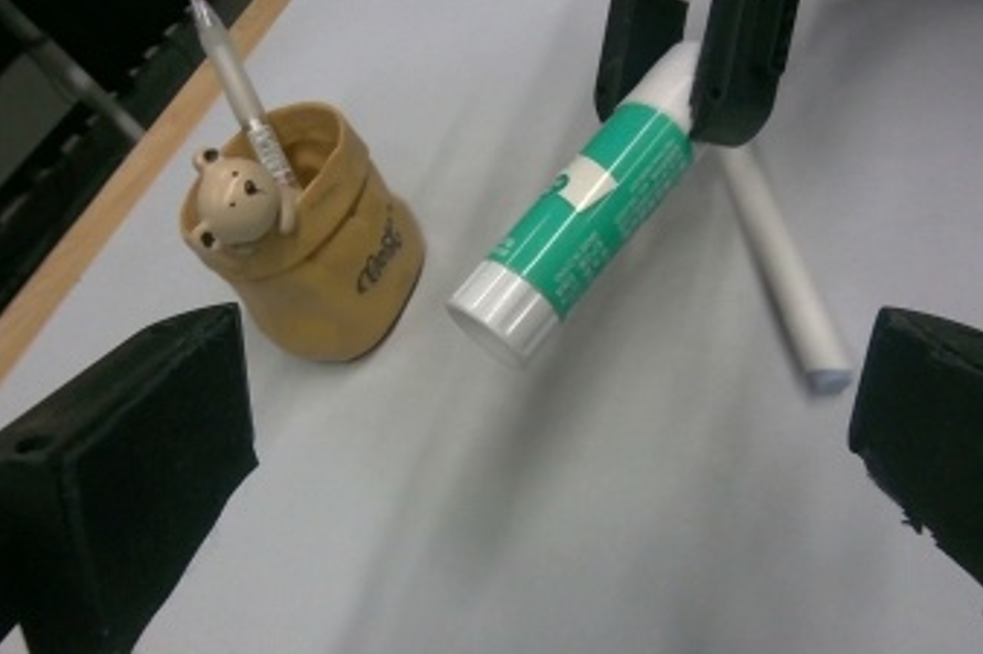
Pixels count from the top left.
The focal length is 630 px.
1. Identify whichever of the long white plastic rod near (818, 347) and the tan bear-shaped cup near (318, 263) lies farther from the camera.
The tan bear-shaped cup
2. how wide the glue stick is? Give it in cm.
2.3 centimeters
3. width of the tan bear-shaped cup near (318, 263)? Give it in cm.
7.0 centimeters
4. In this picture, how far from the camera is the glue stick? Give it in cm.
14.4 centimeters
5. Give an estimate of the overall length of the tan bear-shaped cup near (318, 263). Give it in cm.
10.4 centimeters
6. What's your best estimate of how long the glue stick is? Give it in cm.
8.0 centimeters
